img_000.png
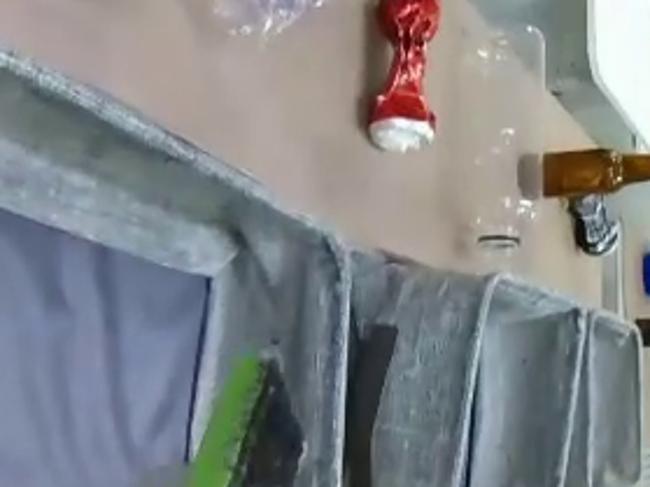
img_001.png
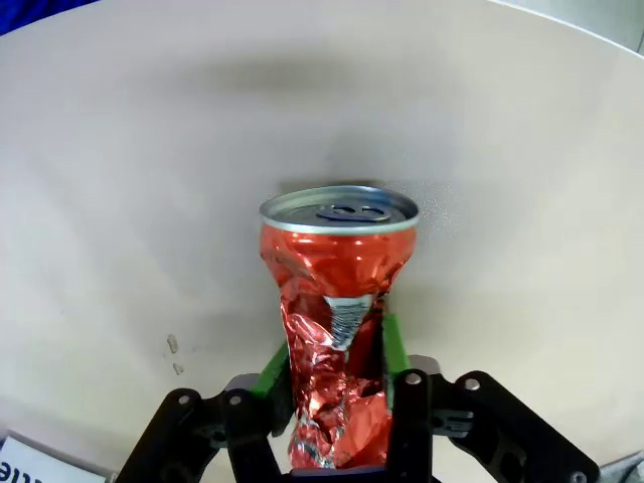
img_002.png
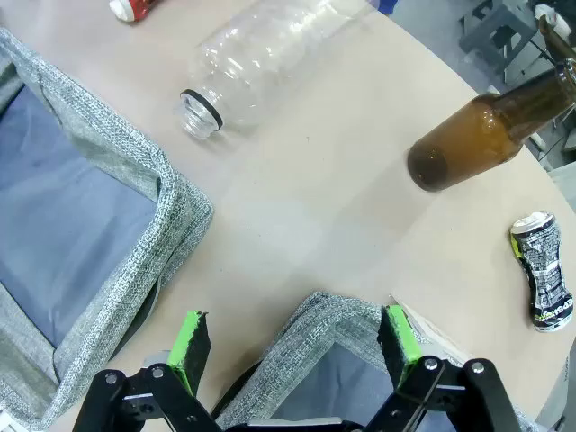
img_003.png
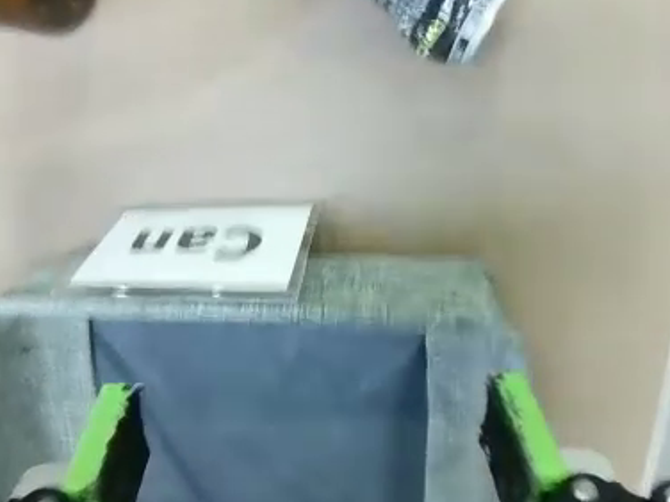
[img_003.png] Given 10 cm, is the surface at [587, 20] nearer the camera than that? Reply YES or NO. NO.
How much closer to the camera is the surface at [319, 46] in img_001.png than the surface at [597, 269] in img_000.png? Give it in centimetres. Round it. 109
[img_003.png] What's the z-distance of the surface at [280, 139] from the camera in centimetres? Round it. 34
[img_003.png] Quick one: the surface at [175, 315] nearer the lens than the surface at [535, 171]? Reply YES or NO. YES.
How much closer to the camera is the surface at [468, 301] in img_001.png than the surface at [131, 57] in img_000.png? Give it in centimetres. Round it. 28
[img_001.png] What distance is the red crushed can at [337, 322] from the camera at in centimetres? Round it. 12
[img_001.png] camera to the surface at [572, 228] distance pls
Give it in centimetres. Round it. 15
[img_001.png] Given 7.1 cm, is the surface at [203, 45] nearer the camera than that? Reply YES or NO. NO.
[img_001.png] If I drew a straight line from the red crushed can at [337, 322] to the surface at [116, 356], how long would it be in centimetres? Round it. 13
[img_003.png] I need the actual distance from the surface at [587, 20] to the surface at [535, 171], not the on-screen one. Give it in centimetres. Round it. 8
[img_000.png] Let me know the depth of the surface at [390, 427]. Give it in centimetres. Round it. 54
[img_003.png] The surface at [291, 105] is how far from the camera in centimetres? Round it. 33
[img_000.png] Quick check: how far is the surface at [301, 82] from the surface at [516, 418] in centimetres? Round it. 40
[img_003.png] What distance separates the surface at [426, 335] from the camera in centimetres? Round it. 34
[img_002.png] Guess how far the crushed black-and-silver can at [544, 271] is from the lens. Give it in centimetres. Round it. 27
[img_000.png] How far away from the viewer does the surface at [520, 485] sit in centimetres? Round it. 77
